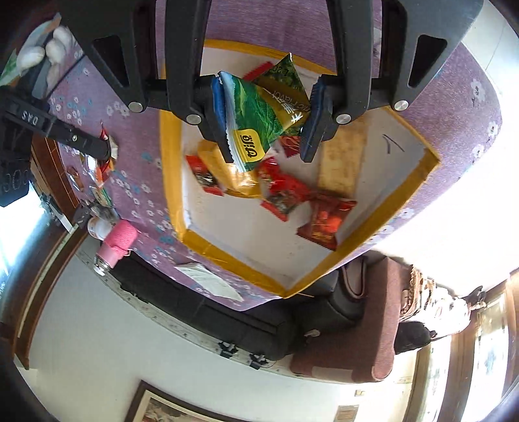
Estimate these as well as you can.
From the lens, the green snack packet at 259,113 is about 8.4cm away.
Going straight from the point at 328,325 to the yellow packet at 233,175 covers 133.2cm.
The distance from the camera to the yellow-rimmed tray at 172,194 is 24.9cm.
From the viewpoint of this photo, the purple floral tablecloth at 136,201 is 37.0cm away.
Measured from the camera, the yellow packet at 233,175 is 18.1cm away.
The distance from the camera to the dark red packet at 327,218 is 18.1cm.
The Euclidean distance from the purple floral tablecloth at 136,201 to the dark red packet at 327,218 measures 39.6cm.
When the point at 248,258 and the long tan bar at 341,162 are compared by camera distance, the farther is the point at 248,258.
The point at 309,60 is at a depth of 12.1cm.
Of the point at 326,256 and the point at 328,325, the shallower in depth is the point at 326,256.
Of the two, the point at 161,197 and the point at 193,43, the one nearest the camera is the point at 193,43.
